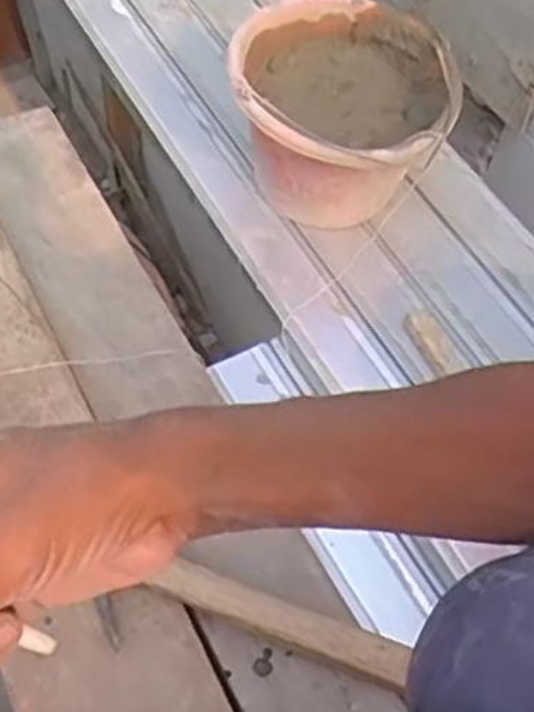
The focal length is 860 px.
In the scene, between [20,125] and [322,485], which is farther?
[20,125]

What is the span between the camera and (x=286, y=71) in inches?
36.69

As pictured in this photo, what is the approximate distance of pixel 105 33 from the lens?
112.3 centimetres

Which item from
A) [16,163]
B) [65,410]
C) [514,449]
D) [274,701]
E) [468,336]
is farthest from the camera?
[16,163]

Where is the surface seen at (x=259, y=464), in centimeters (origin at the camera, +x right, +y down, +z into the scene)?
(-0.3, 4.2, 33.7)

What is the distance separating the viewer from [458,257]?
948 millimetres

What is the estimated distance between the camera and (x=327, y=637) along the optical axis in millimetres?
674

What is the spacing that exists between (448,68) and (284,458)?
670mm

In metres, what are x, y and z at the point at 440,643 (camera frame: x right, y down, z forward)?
(0.067, 0.111, 0.337)

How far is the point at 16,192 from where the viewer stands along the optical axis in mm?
948

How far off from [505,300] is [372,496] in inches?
24.55

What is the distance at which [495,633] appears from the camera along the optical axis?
314 mm

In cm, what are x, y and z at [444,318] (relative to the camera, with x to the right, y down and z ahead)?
(18.5, -3.9, 89.8)

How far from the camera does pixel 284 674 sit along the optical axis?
68.4cm

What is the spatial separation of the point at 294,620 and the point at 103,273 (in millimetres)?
408

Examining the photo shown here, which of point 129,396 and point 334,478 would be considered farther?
point 129,396

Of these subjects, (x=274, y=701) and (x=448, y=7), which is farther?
(x=448, y=7)

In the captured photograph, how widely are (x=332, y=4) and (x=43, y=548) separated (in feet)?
2.640

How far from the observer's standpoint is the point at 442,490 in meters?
0.343

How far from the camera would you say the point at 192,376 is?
0.829 metres

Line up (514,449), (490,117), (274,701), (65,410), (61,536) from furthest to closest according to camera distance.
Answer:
(490,117) → (65,410) → (274,701) → (514,449) → (61,536)

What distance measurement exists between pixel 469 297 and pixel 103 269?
389 millimetres

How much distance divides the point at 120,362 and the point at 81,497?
0.526 m
